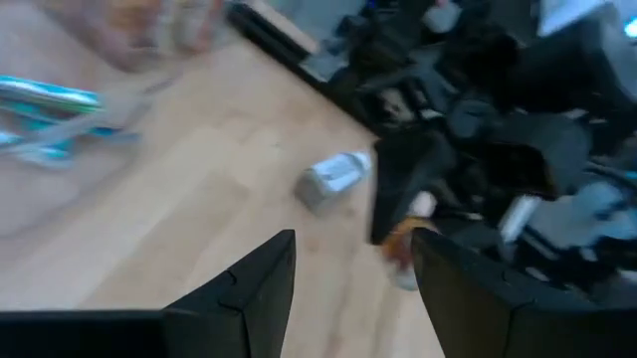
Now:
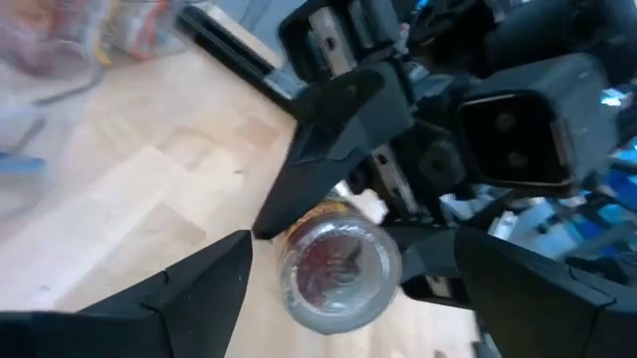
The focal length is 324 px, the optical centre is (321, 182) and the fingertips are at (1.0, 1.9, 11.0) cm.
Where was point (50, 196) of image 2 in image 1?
[141, 159]
